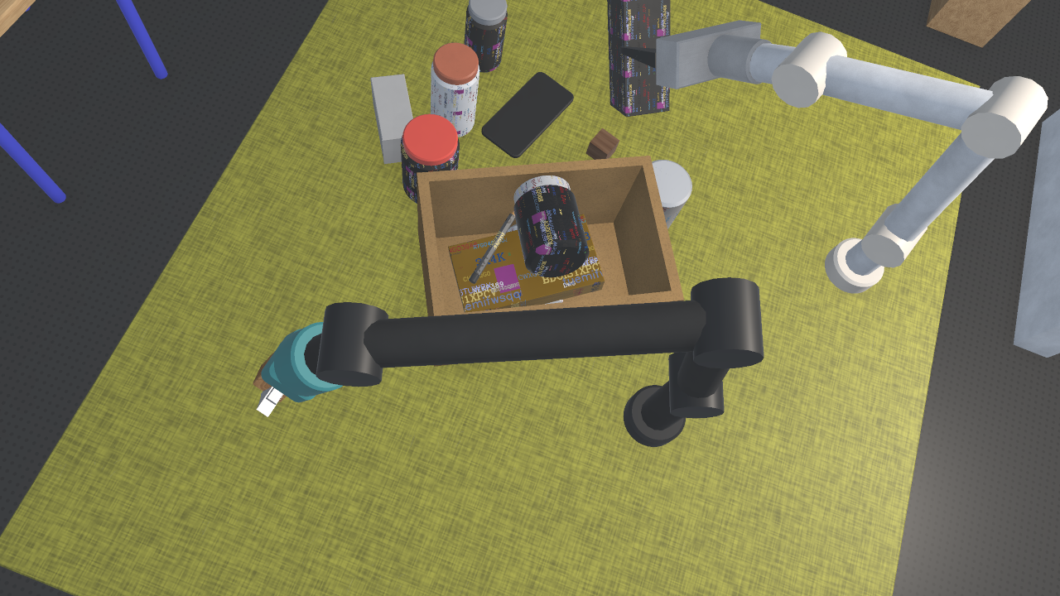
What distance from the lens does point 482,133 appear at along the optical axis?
1.177m

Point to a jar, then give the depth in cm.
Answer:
(486, 31), 112.5 cm

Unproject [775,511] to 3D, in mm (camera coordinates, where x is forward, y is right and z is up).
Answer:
(1034, 326, -285)

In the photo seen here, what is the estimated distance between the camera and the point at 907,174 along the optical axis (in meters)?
1.254

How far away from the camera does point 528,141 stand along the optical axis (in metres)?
1.177

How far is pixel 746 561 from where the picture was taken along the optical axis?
1.007 m

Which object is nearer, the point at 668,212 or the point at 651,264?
the point at 651,264

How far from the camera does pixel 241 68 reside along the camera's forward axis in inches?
74.81

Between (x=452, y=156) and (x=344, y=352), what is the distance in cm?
41.0

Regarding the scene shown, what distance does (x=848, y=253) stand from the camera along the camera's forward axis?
113.8 cm

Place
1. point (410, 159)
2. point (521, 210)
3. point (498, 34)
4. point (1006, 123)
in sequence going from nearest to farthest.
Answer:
point (1006, 123) → point (521, 210) → point (410, 159) → point (498, 34)

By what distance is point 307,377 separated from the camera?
77.2 centimetres

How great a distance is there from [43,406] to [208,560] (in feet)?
2.894

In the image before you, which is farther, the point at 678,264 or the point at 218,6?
the point at 218,6

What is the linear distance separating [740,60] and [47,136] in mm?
1589

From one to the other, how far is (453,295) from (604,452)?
0.297 metres

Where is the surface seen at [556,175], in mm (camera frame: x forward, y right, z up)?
(987, 34, 156)

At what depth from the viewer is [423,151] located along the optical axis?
3.314 ft
